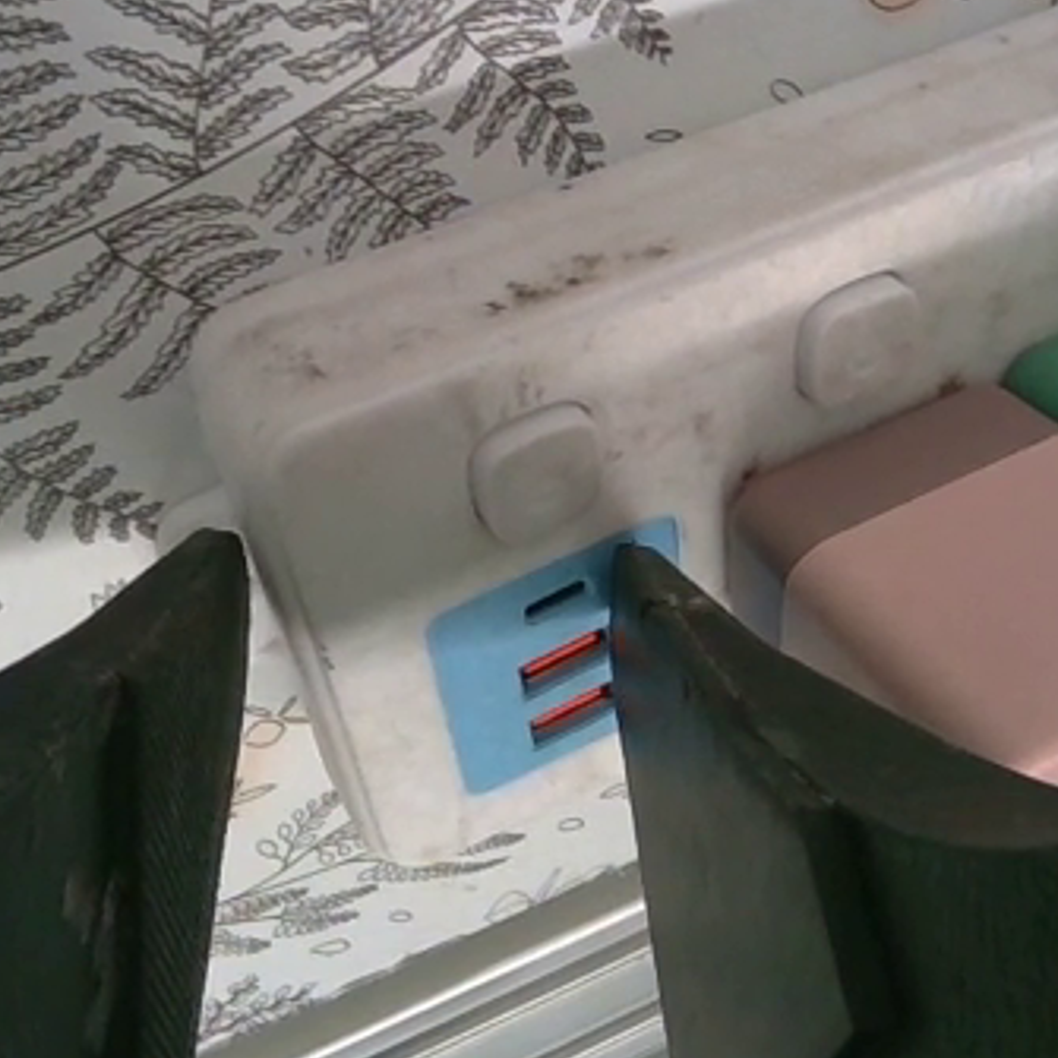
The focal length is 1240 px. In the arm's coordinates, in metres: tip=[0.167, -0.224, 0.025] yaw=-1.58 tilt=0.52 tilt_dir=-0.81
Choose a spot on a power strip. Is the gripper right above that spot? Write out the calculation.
Power strip: at (440, 412)
Spot straight below the gripper: (421, 562)
Gap right in the image: about -0.002 m
Gap up in the image: about 0.027 m
Image right, in the arm's axes = (cos(yaw), sin(yaw)) = (cos(-1.58), sin(-1.58)) = (-0.009, -1.000)
Image up, in the arm's axes = (-sin(yaw), cos(yaw)) = (1.000, -0.009)
Move = gap right * image right + gap up * image up = -0.002 * (-0.009, -1.000) + 0.027 * (1.000, -0.009) = (0.027, 0.002) m
Target = tip + move = (0.167, -0.224) + (0.027, 0.002) = (0.194, -0.222) m
Distance to move = sqrt(0.027^2 + 0.002^2) = 0.027 m
Lined up (within 0.02 m)? 0.027 >= 0.02, so no
